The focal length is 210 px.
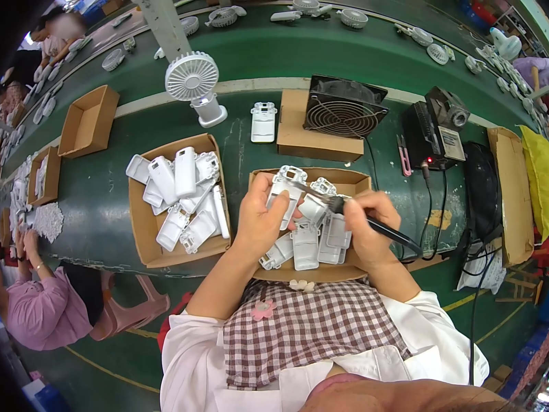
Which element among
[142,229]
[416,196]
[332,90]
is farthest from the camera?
[416,196]

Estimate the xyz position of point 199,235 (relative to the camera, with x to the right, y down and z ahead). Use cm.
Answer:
(-14.3, 5.4, 38.2)

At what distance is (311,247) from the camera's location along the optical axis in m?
0.384

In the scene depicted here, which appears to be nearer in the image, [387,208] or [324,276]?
[387,208]

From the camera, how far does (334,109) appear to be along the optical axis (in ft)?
0.948

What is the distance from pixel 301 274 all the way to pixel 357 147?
262 mm

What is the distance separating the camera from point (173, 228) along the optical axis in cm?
40.1

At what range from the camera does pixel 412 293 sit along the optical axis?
1.039 ft

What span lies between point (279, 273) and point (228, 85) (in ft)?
1.426

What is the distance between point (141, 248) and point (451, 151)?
66.0 cm

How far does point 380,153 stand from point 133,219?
1.758 feet

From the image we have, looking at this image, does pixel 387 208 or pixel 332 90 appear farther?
pixel 332 90

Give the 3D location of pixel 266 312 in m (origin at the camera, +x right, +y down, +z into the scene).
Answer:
(-0.013, 0.146, 0.266)

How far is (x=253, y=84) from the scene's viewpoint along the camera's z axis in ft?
1.441

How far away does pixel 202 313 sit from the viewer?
1.029 ft

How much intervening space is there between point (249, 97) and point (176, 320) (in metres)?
0.481

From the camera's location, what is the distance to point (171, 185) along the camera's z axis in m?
0.368

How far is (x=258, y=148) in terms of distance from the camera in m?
0.424

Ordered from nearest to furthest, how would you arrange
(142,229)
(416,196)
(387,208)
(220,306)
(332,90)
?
1. (387,208)
2. (332,90)
3. (220,306)
4. (142,229)
5. (416,196)

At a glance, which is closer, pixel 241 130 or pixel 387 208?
pixel 387 208

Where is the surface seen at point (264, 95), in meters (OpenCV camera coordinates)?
(-0.027, -0.244, 0.424)

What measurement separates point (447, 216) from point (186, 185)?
0.605m

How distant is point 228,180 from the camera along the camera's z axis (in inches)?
16.63
